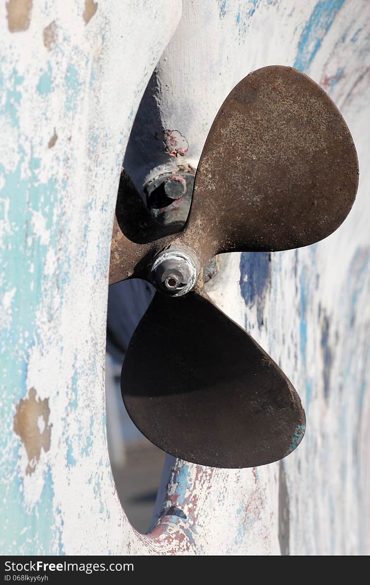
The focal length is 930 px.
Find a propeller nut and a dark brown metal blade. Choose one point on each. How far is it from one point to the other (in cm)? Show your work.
Propeller nut: pixel (175, 271), depth ≈ 103.1 cm
Dark brown metal blade: pixel (273, 166), depth ≈ 105.4 cm
Offset across the image ≈ 16.3 cm
Depth offset = 105.4 - 103.1 = 2.3 cm
Straight-line distance = √(offset across the image² + depth offset²) = √(16.3² + 2.3²) = 16.5 cm
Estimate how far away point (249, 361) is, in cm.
107.3
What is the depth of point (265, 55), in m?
1.326
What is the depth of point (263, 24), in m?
1.284
